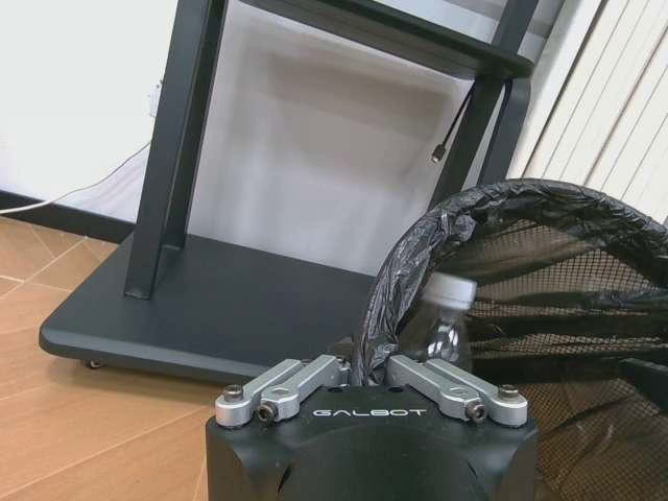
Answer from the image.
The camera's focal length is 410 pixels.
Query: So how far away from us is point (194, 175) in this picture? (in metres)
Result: Its depth is about 0.794 metres.
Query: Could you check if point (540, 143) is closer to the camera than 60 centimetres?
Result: No
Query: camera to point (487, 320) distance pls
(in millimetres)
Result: Roughly 257 millimetres from the viewpoint.
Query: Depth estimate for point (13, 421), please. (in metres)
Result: Roughly 0.491 metres.
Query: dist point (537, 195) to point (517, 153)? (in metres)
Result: Looks like 0.672 metres.
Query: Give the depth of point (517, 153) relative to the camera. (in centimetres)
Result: That's 80.9 centimetres.
